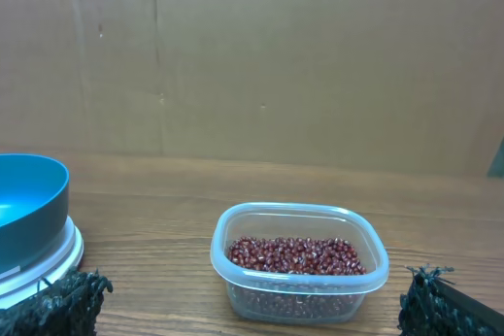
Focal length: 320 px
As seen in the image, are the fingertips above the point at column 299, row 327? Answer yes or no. Yes
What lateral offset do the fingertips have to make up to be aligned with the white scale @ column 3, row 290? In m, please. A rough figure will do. Left 0.22 meters
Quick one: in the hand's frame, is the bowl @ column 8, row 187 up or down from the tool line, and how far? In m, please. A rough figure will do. Down 0.09 meters
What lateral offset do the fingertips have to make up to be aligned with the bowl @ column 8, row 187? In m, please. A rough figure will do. Left 0.28 meters
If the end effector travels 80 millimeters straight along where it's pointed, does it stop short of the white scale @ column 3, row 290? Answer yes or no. Yes
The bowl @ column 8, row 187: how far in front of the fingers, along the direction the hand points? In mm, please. ~241 millimeters
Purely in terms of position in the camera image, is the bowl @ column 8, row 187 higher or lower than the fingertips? Higher
